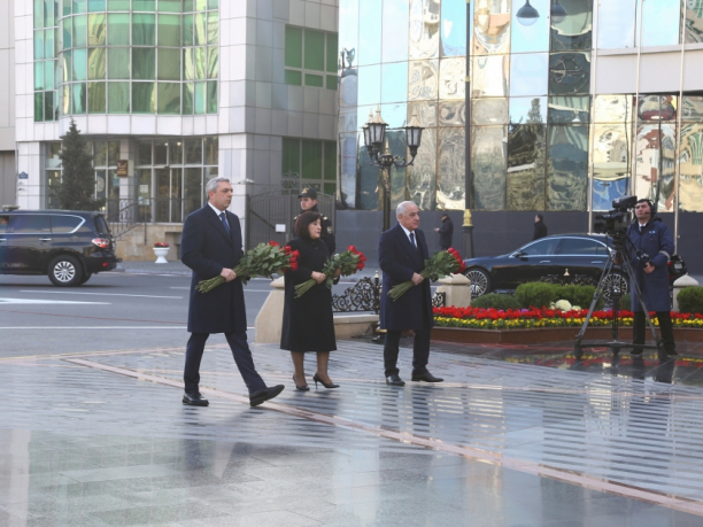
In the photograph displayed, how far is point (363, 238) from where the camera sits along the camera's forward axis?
3750cm

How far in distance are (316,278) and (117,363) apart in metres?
3.01

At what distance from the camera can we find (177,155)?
44.2 m

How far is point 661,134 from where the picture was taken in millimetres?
31377

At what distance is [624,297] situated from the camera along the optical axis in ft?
49.6

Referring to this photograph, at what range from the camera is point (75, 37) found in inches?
1676

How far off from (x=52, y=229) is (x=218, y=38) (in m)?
19.5

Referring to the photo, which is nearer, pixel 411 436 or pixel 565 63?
pixel 411 436

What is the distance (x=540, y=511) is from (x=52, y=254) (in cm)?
2042

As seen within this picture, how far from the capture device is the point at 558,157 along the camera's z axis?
110 ft

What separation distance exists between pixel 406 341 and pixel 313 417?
5.50 m

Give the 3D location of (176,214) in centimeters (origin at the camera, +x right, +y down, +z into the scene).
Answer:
(-723, -204, 4396)

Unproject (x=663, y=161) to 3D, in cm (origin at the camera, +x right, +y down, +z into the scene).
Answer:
(923, -303, 3145)

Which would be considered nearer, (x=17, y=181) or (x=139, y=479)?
(x=139, y=479)

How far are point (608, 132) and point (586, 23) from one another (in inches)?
140

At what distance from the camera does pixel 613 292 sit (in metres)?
13.2

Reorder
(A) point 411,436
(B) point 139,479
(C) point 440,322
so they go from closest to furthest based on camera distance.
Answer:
(B) point 139,479 → (A) point 411,436 → (C) point 440,322

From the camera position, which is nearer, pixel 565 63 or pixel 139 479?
pixel 139 479

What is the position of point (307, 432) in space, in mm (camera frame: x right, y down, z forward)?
(-307, 1173, 7392)

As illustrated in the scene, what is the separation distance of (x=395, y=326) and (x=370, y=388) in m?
0.67

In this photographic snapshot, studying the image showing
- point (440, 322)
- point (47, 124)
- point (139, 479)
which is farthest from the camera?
point (47, 124)

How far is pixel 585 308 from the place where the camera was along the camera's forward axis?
1536 centimetres
